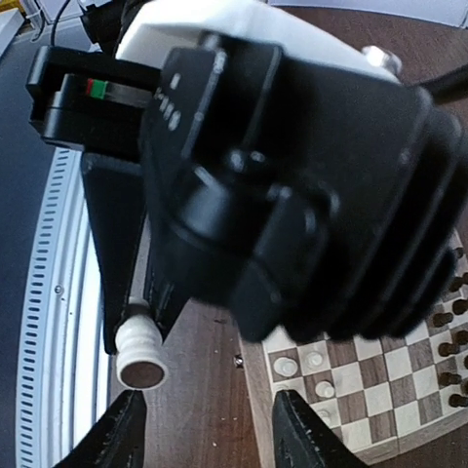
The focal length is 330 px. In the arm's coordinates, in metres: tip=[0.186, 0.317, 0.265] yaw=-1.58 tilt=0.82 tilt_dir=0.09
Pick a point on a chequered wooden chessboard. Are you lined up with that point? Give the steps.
Chequered wooden chessboard: pixel (388, 407)
Going straight down, the gripper lands at: (234, 377)
Gap right in the picture ≈ 0.158 m
Gap up in the picture ≈ -0.048 m
Picture right, in the arm's axes = (cos(yaw), sin(yaw)) = (cos(-1.58), sin(-1.58)) = (-0.009, -1.000)
Picture up, in the arm's axes = (-sin(yaw), cos(yaw)) = (1.000, -0.009)
Move = gap right × picture right + gap up × picture up = 0.158 × (-0.009, -1.000) + (-0.048) × (1.000, -0.009) = (-0.049, -0.158) m
New position = tip + move = (0.186, 0.317) + (-0.049, -0.158) = (0.137, 0.159) m
Length of the move = √((-0.049)² + (-0.158)²) = 0.165 m
Lined up (within 0.02 m)? 0.165 ≥ 0.02, so no
